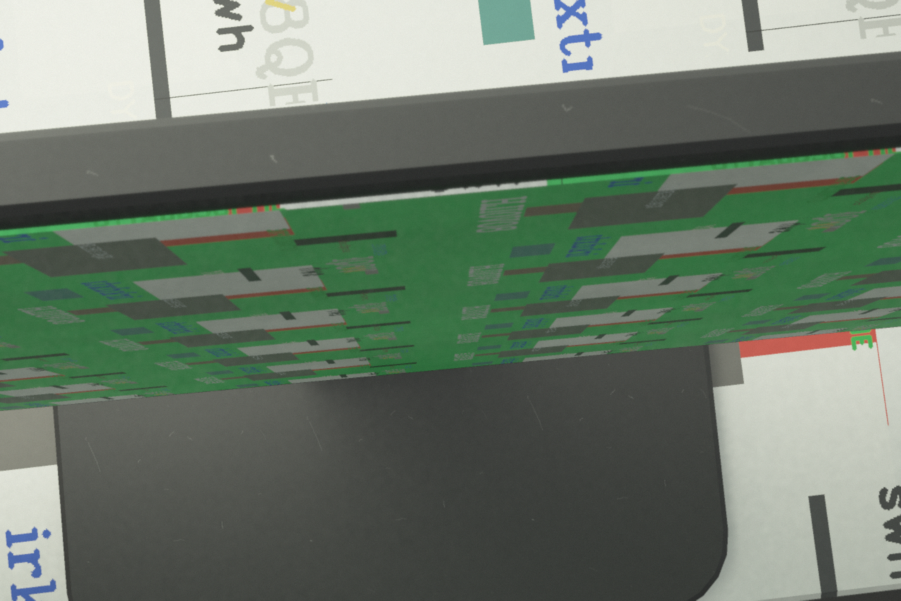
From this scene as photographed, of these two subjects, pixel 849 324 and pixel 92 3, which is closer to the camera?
pixel 849 324

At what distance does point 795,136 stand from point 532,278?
10.0 centimetres

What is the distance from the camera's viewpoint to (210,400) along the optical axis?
24.24 inches

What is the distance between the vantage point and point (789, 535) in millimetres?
623

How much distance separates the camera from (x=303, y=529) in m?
0.612

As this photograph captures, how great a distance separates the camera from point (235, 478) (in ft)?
2.013

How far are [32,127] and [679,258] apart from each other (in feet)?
1.357

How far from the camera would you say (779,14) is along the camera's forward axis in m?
0.640

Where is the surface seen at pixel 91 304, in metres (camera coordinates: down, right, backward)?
(0.001, -0.049, -0.250)

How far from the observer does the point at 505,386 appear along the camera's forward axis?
61.7 centimetres

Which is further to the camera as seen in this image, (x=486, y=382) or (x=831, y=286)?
(x=486, y=382)

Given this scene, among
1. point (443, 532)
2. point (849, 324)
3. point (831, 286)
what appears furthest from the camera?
point (443, 532)

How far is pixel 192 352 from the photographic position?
0.352 meters

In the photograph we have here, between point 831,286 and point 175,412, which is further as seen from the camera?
point 175,412

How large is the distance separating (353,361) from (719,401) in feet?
0.775

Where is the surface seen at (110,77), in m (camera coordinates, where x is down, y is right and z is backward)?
(-0.076, -0.117, -0.636)

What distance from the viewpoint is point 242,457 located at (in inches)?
24.18

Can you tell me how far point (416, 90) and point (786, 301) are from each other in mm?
292

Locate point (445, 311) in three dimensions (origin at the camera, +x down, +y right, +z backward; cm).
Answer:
(0.2, -0.1, -31.3)

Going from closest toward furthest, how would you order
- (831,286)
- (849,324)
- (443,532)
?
(831,286)
(849,324)
(443,532)

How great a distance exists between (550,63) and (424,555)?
0.173 metres

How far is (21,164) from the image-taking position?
172 millimetres
